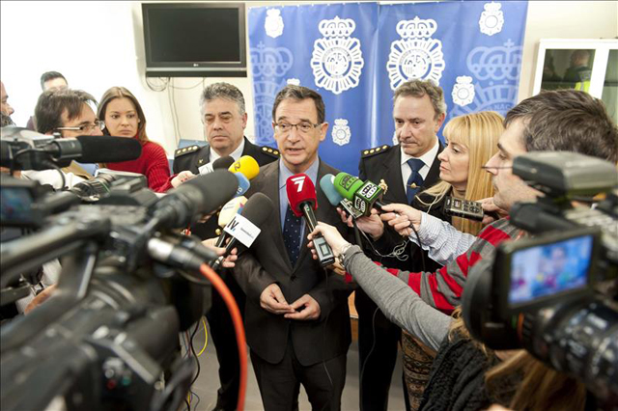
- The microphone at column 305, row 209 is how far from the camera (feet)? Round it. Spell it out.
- five feet
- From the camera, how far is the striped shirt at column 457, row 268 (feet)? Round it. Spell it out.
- four feet
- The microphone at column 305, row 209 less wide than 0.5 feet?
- yes
